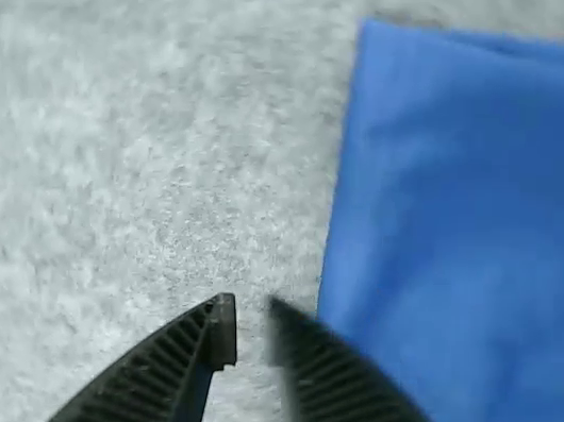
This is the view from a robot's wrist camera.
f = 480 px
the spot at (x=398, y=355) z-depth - 18.5cm
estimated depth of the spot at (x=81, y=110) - 16.4cm
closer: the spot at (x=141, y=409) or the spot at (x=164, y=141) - the spot at (x=141, y=409)
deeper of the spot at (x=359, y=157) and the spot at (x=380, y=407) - the spot at (x=359, y=157)
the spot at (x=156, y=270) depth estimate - 18.8cm
